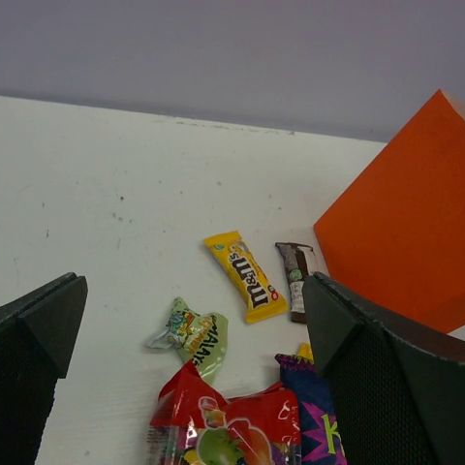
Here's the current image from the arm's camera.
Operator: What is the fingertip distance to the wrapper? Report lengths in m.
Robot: 0.298 m
